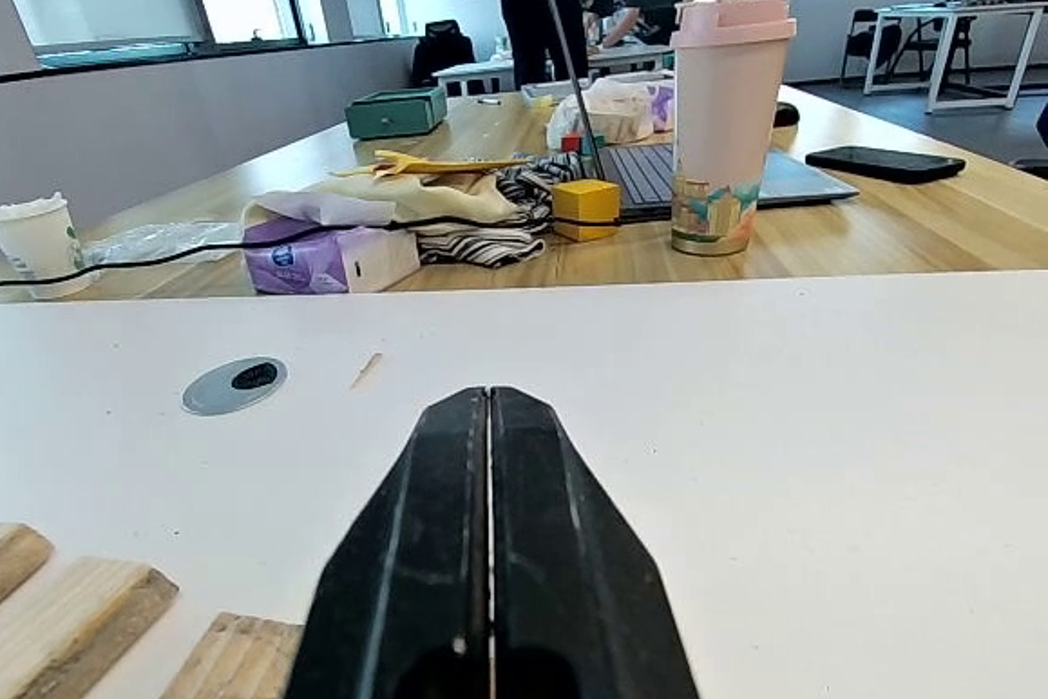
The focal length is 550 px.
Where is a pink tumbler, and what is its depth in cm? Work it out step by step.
Pixel: (726, 124)
Endpoints: (676, 111), (772, 132)
Apparent size = sqrt((772 - 676)^2 + (132 - 111)^2) = 98 px
Real size ≈ 6.9 cm
Distance = focal length * real size / apparent size = 550 * 6.9 / 98 = 38.7 cm
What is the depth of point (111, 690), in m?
0.175
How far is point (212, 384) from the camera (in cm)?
34.0
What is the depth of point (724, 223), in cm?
43.6
